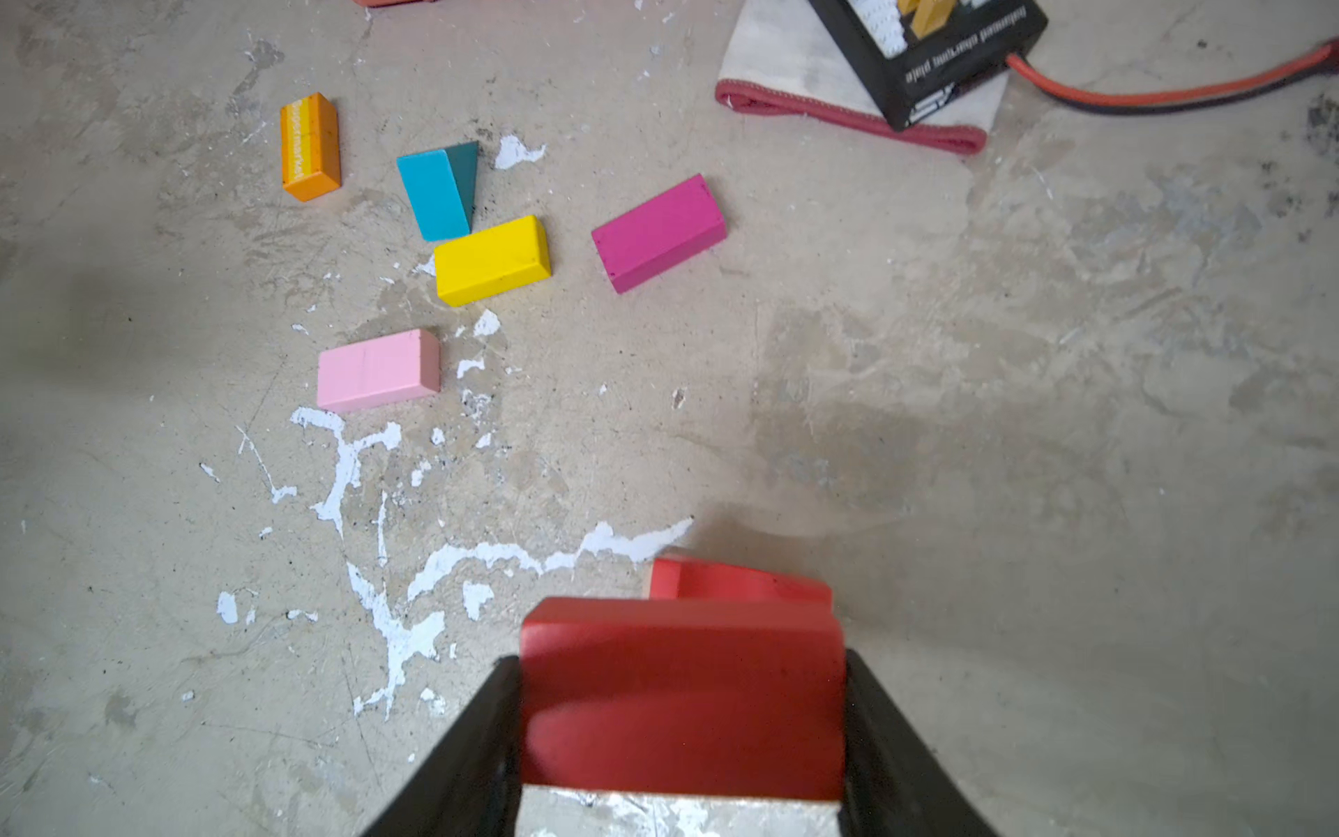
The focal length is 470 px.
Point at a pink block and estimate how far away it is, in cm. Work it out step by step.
Pixel: (671, 228)
Edges: (604, 264), (716, 203)
Size in pixels = sqrt((716 - 604)^2 + (264 - 203)^2) = 128 px
Actual size ≈ 6.0 cm
Distance from the camera = focal length * actual size / size in pixels = 470 * 6.0 / 128 = 22.0 cm
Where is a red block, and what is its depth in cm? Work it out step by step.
Pixel: (685, 695)
Edges: (522, 694), (843, 701)
Size in pixels = sqrt((843 - 522)^2 + (701 - 694)^2) = 321 px
Actual size ≈ 5.4 cm
Distance from the camera = focal length * actual size / size in pixels = 470 * 5.4 / 321 = 7.9 cm
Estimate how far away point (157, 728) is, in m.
0.239
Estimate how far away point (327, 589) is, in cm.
23.7
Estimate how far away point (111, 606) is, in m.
0.259
